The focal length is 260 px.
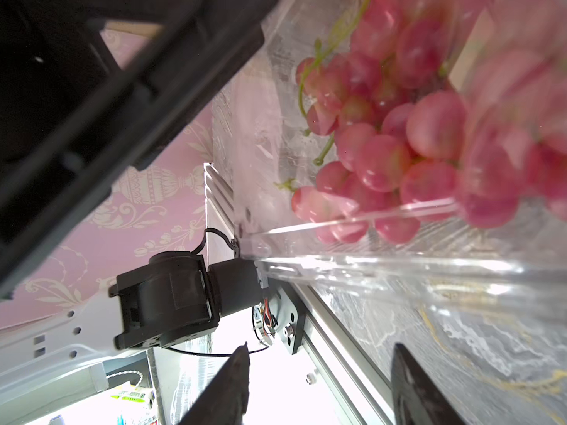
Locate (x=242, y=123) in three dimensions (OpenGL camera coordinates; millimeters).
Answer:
(-53, 114, -365)

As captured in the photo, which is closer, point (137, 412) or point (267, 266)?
point (267, 266)

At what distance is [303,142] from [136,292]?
0.22 m

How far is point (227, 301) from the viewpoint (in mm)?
319

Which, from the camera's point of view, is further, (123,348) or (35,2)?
(123,348)

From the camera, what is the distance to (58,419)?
2.637 feet

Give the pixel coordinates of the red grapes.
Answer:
(407, 145)

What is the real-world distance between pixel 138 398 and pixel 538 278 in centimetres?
115.1

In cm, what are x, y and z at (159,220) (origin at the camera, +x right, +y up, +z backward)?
(-26.2, -1.5, -60.1)

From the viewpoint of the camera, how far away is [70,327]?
0.27 meters

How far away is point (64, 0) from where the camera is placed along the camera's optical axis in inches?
3.91

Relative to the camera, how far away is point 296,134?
0.25 m

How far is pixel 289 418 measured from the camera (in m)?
0.35

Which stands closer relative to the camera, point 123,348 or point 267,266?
point 123,348

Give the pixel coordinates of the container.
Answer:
[387,265]

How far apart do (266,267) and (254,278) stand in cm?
2.1

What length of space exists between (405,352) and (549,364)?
7.5cm

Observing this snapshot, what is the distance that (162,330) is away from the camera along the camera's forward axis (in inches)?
10.73

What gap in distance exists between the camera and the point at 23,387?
0.26 meters
